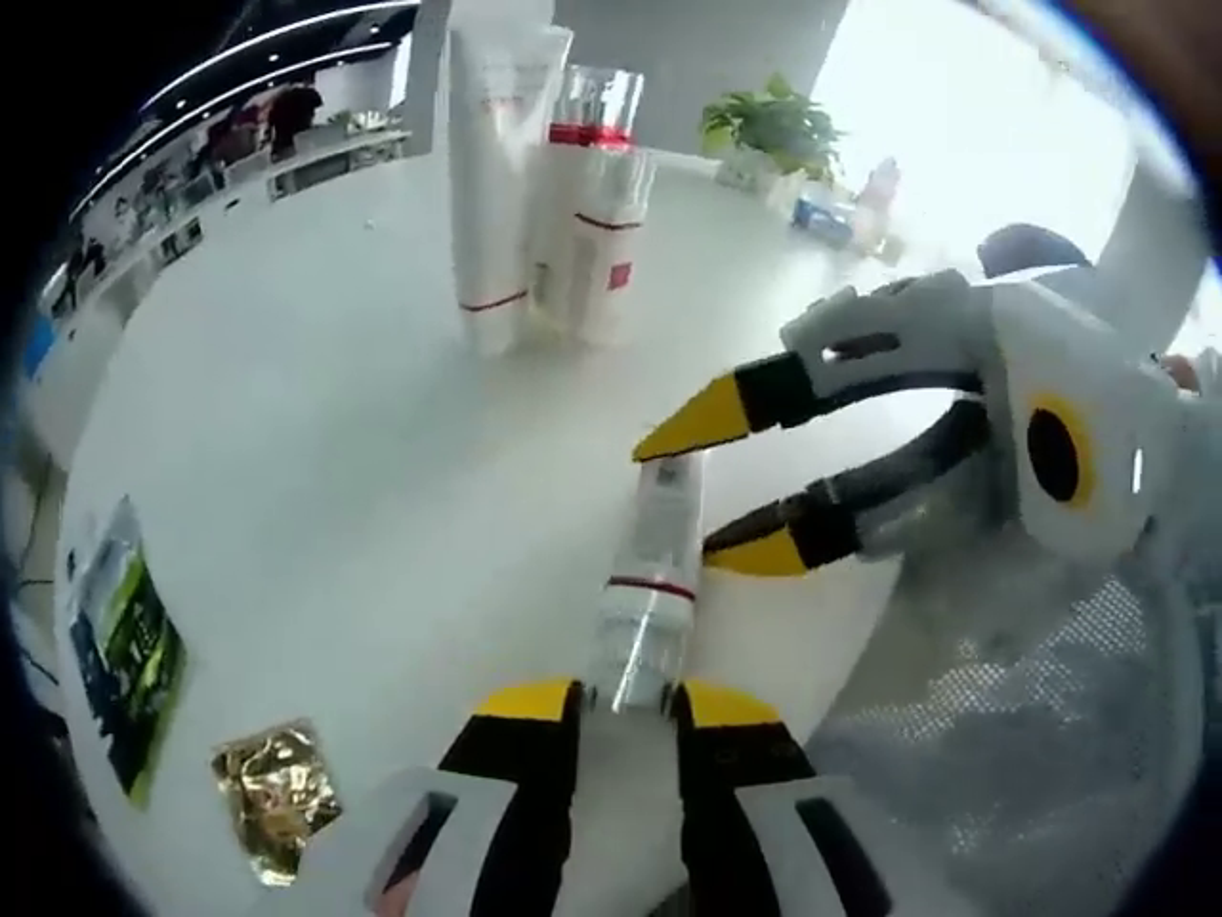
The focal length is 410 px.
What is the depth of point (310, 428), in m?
0.164
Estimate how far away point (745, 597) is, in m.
0.164
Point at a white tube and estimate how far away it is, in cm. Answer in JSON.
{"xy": [646, 606], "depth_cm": 11.8}
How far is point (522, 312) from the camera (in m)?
0.211
